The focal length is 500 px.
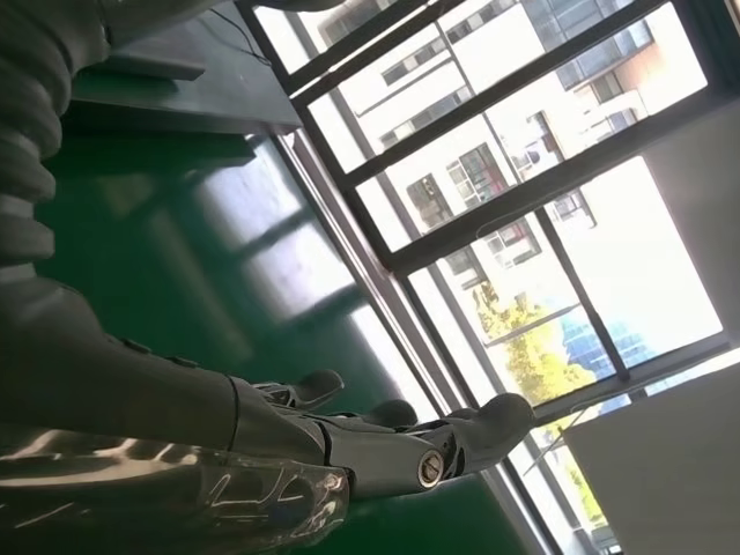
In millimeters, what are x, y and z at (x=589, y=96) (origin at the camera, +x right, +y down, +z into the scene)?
(1321, -1090, 2930)

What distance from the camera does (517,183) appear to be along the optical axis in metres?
3.180

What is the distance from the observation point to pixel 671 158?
2675 mm

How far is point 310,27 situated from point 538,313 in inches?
100.02

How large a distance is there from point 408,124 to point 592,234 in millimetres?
1409

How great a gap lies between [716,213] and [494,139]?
4.420 ft

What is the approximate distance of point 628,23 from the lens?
278.7 cm

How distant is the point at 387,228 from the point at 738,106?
2.162 meters

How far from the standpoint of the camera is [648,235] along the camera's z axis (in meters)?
2.979

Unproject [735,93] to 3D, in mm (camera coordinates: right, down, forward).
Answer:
(1978, -998, 2574)

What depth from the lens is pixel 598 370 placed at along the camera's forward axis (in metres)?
3.245

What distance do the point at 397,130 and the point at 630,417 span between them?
2363 mm

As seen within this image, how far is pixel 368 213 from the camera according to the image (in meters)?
3.599

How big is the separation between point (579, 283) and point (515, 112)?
1.175 metres

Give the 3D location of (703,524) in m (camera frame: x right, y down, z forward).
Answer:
(1.963, 1.453, 2.779)

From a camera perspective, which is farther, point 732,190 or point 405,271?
point 405,271

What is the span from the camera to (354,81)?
347.8 centimetres

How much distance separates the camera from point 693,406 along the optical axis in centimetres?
272.7

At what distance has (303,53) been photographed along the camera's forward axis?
3570mm
